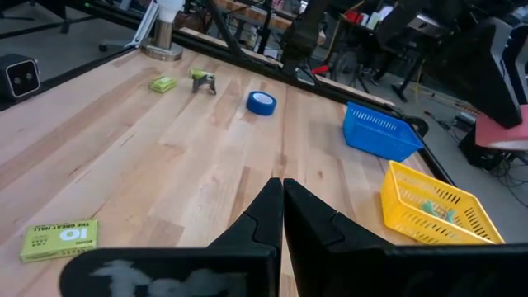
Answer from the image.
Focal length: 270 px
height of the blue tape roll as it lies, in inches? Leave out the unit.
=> 1.0
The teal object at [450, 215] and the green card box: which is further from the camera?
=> teal object
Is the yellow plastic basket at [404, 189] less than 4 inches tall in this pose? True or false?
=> True
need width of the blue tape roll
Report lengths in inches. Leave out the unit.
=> 2.3
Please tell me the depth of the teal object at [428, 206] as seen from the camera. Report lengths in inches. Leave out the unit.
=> 17.0
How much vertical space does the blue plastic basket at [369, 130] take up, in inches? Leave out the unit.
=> 2.2
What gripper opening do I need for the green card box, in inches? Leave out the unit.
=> 1.1
